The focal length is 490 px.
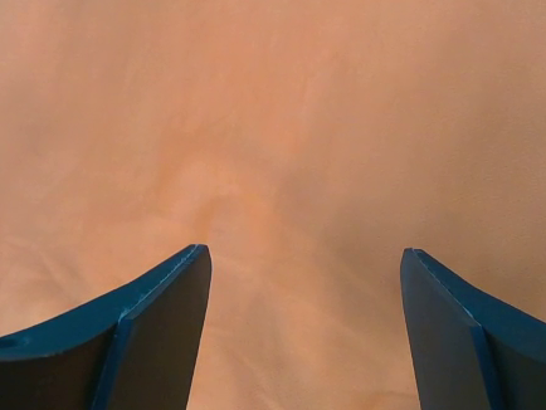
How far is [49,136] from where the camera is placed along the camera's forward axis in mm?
334

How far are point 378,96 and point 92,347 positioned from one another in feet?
0.544

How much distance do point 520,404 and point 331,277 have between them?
0.148 m

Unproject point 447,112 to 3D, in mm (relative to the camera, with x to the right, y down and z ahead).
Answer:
(70, -37, 191)

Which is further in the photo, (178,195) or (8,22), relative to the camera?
(8,22)

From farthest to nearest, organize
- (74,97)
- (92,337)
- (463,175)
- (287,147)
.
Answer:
1. (74,97)
2. (287,147)
3. (463,175)
4. (92,337)

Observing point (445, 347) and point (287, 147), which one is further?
point (287, 147)

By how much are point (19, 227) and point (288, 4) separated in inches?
9.19

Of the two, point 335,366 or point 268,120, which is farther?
point 268,120

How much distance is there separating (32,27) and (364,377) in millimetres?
328

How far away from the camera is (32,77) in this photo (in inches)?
13.91

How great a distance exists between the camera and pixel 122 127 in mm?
296

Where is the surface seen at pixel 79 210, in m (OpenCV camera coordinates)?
(-0.117, 0.003, 0.309)

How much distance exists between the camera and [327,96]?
0.222m

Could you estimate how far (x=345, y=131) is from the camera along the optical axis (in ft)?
0.707

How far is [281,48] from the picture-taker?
23.9 centimetres

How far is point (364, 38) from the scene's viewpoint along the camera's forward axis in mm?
215

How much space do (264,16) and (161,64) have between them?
7.1cm

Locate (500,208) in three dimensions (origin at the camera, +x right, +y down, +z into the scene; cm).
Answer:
(8.4, 0.1, 17.7)

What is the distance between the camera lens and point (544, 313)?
165 mm

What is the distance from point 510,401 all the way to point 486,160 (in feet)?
0.430

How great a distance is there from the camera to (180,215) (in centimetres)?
26.4

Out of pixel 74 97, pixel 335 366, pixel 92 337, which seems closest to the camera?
pixel 92 337
